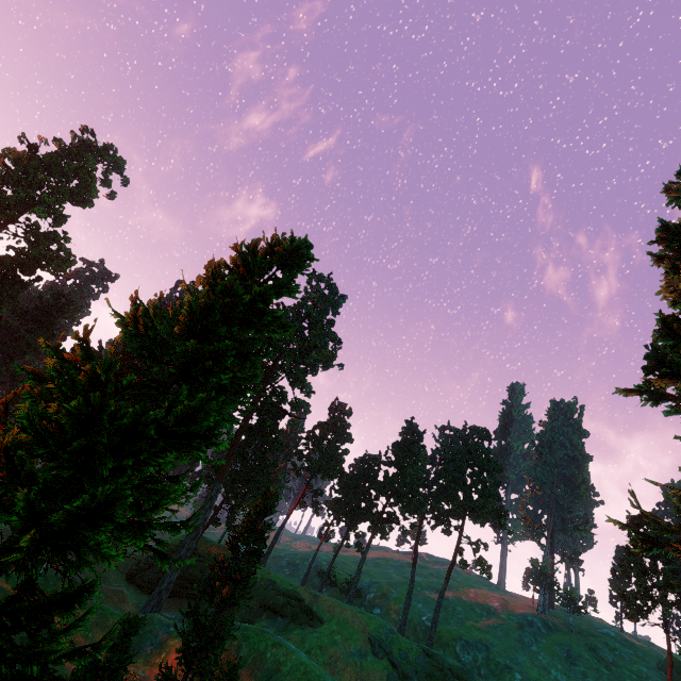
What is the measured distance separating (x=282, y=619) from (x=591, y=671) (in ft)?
155

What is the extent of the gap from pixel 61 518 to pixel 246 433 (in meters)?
47.9

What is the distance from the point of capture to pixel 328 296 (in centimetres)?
6091

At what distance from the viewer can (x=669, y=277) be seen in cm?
3425

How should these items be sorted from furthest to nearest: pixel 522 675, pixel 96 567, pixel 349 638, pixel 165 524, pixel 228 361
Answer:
pixel 522 675 > pixel 96 567 > pixel 349 638 > pixel 228 361 > pixel 165 524

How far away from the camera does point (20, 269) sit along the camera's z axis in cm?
4906

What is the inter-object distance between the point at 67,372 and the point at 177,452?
4.40 meters

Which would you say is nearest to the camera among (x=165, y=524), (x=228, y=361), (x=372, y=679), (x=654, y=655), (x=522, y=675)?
(x=165, y=524)

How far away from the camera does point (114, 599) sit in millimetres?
36844

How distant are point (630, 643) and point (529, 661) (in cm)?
2633

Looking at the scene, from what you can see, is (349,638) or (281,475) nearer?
(349,638)

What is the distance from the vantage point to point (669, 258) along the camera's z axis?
132 feet

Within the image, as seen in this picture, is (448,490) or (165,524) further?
(448,490)

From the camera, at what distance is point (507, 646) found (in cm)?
5281

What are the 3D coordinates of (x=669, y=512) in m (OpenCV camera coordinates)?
(75.20, 39.24, 77.75)

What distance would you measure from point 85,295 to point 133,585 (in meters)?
55.8

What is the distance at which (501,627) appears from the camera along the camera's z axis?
58.2m

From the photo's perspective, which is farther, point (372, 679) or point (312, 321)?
point (312, 321)

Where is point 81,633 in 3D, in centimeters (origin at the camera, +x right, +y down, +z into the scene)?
(-2068, 2339, 2717)

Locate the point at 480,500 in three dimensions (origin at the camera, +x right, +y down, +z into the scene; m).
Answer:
(23.38, 26.76, 56.91)

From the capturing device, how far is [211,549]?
51.4m

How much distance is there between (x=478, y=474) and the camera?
197ft

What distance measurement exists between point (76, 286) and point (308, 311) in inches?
1994
